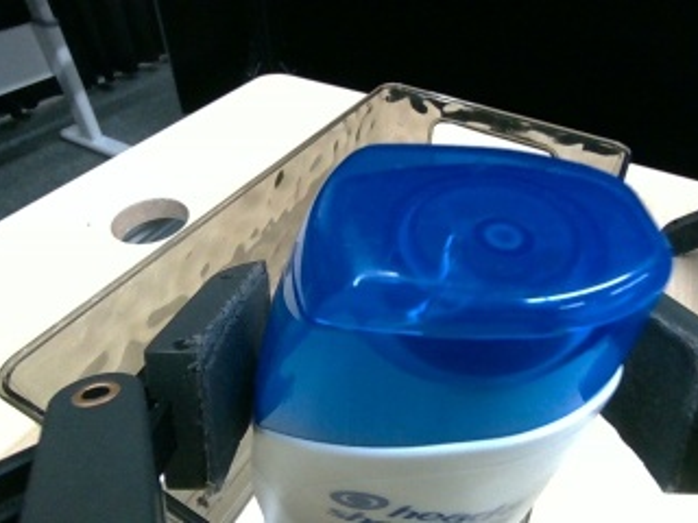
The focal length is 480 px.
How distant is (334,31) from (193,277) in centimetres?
105.1

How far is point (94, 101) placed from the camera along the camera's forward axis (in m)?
1.970

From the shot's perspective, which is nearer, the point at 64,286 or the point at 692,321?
the point at 692,321

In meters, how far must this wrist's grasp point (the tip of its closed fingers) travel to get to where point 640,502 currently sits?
0.164

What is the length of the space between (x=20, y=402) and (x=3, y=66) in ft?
5.548

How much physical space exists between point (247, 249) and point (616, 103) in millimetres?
741

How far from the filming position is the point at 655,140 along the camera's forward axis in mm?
724

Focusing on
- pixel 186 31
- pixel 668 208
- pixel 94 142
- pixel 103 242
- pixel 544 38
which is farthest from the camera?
pixel 94 142

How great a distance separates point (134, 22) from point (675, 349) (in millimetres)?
2503

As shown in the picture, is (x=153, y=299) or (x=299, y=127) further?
(x=299, y=127)

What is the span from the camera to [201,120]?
17.06 inches

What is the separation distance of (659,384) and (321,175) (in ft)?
0.758

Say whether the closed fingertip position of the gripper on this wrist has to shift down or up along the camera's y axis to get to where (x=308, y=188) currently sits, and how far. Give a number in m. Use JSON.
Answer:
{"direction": "up", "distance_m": 0.049}

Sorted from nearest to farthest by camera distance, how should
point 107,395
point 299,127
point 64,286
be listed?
point 107,395
point 64,286
point 299,127

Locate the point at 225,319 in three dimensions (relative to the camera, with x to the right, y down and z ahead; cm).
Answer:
(-1.9, 0.9, 7.7)

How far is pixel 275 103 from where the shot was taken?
458 mm

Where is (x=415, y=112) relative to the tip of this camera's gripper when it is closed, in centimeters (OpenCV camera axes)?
(2.7, -10.7, 19.9)

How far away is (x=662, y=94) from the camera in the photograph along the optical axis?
0.690 metres

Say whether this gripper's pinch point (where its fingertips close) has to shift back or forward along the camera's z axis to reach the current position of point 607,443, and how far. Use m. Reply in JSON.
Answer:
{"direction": "forward", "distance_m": 0.098}

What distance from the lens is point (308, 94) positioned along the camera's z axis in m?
0.472

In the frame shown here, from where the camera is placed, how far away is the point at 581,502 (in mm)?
193

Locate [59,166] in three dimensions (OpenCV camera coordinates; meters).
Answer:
(-0.934, -0.308, 1.592)

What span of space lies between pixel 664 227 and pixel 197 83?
60.83 inches

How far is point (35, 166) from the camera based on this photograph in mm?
1591

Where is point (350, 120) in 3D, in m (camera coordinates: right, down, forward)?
(0.001, -0.086, 0.291)

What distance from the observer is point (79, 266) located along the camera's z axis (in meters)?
0.295

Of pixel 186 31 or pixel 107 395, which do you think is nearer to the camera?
pixel 107 395
